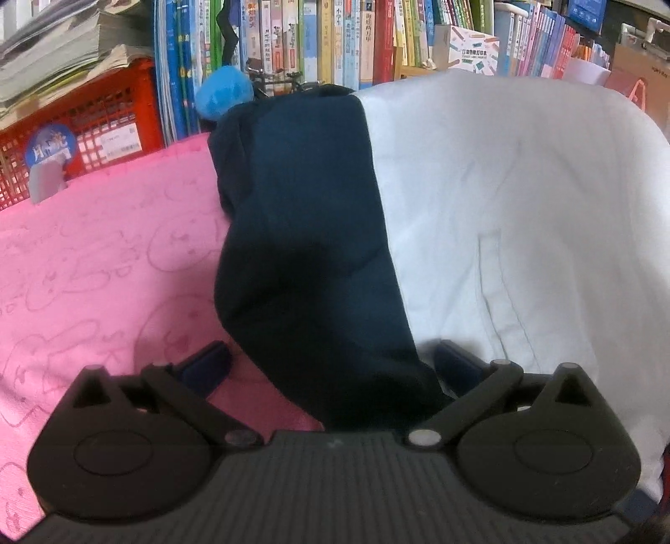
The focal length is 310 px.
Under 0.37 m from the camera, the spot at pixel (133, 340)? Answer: yes
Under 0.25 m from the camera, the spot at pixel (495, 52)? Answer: no
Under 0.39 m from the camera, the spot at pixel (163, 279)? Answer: yes
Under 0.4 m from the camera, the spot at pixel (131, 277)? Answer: yes
